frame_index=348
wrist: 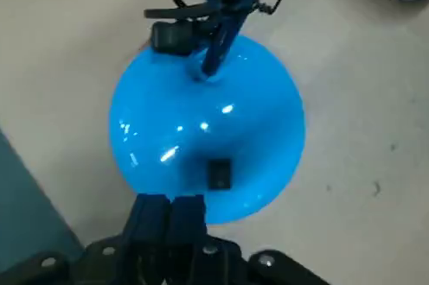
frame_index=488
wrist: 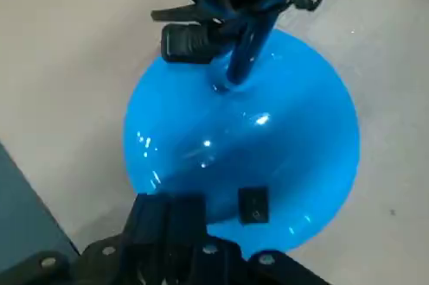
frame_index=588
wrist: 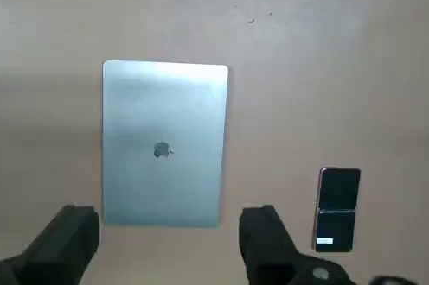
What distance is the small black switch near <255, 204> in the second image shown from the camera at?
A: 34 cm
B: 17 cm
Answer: B: 17 cm
